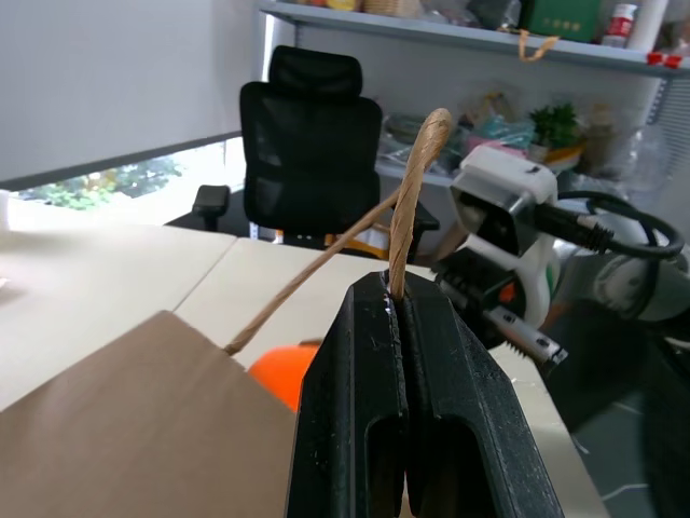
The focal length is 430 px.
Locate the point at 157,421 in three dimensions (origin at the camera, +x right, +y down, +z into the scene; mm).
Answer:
(-61, 53, 139)

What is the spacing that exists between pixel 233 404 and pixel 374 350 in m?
0.098

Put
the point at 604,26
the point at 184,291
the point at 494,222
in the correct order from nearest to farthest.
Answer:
the point at 494,222 → the point at 184,291 → the point at 604,26

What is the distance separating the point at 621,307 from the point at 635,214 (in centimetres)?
6.9

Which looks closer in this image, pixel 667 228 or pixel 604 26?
pixel 667 228

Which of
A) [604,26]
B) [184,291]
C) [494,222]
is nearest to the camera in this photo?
[494,222]

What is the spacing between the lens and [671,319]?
0.303 meters

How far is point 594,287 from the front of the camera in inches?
11.54

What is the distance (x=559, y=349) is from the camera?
206 mm

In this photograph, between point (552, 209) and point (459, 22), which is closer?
point (552, 209)

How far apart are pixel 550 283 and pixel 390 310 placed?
0.698ft

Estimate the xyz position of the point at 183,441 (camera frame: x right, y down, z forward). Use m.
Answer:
(-0.050, 0.057, 0.134)

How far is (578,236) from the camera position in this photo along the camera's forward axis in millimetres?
200

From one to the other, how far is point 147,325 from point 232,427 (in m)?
0.063

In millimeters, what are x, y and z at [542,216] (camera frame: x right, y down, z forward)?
(98, -22, 208)

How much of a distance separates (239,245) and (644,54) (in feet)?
4.183

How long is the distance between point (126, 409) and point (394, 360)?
0.116 m

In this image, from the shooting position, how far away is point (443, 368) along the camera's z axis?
64 mm

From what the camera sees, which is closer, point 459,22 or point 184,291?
point 184,291

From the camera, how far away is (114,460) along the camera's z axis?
12.7cm

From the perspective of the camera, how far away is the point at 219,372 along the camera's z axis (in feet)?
0.519

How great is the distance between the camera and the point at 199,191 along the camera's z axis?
3.398ft

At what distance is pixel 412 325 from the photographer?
0.072m
